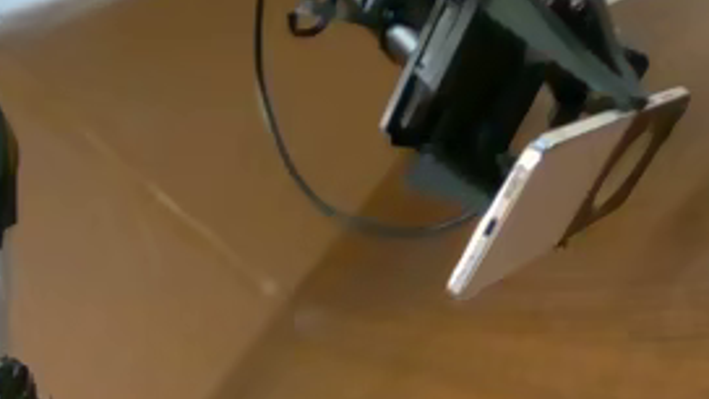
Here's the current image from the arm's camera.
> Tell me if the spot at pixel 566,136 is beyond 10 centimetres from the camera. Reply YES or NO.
YES
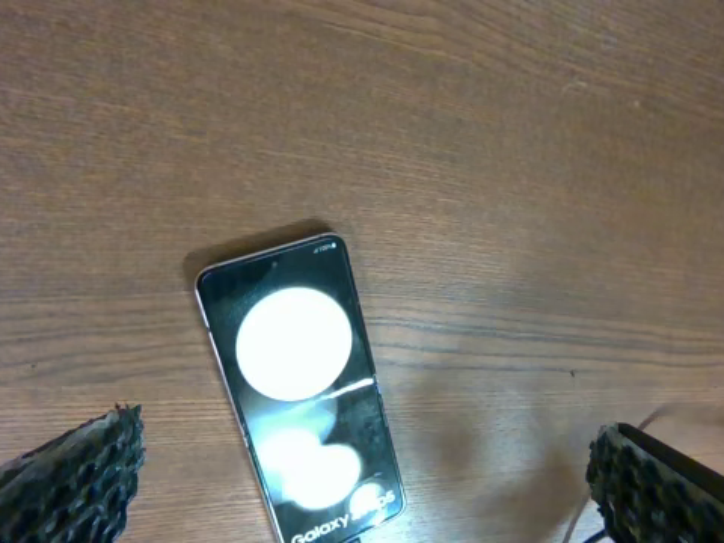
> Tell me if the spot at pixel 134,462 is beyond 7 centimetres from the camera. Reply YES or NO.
YES
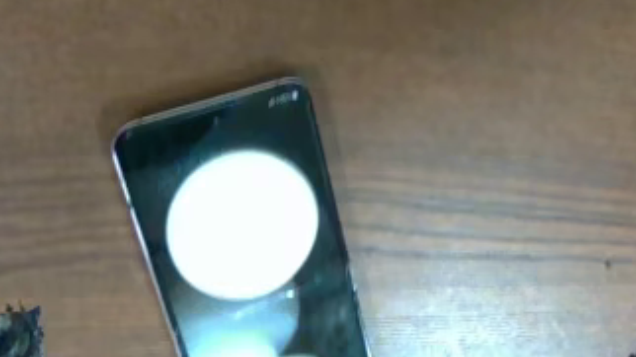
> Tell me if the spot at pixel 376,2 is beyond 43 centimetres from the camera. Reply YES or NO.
NO
